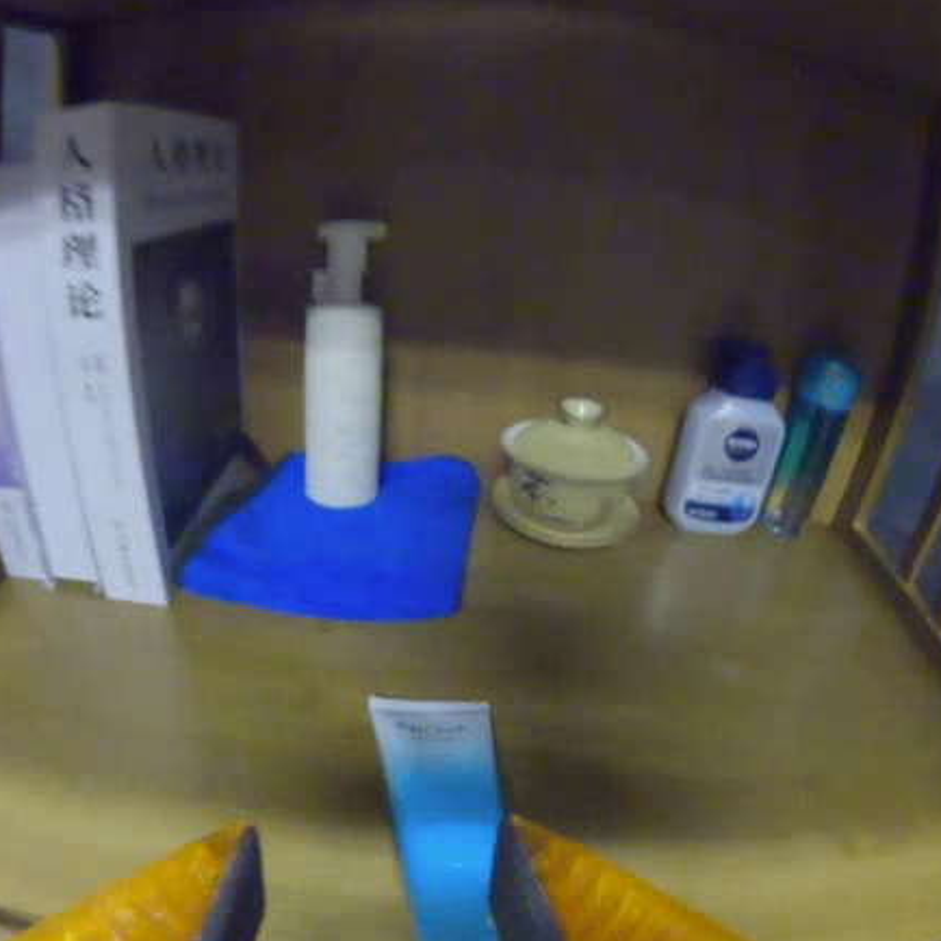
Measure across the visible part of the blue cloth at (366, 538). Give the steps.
Physical size ~ 13.1 cm
Edges: (210, 534), (468, 541)
Size in pixels = sqrt((468 - 210)**2 + (541 - 534)**2) = 258 px
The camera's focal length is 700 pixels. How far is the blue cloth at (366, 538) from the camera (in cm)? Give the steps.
Distance from the camera = focal length * physical size / size in pixels = 700 * 13.1 / 258 = 35.5 cm
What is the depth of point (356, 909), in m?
0.195
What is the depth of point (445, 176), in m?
0.326
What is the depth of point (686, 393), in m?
0.393
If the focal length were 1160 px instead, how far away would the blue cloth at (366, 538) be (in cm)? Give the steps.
Distance from the camera = focal length * physical size / size in pixels = 1160 * 13.1 / 258 = 58.9 cm
